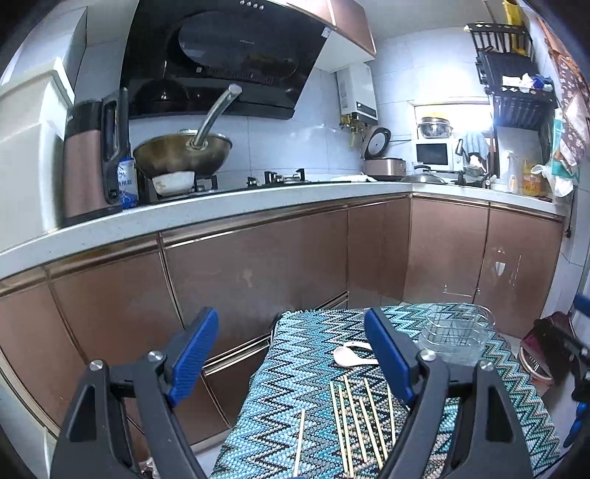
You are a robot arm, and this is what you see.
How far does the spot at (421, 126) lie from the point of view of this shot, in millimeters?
1310
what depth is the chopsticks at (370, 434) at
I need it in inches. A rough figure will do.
10
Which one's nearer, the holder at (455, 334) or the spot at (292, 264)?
holder at (455, 334)
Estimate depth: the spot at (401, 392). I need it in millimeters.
71
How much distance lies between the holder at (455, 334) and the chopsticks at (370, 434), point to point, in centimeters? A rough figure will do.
22
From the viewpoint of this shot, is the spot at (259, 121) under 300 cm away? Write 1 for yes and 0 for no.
1
